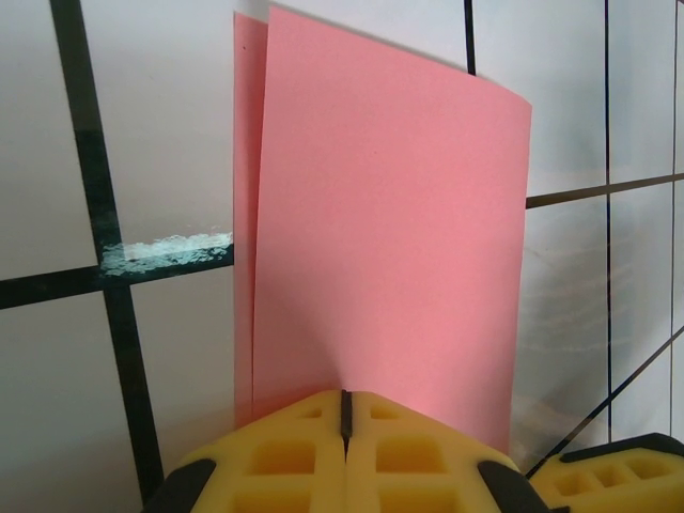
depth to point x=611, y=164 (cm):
18.9
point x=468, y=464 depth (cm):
6.3
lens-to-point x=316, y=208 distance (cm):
9.0
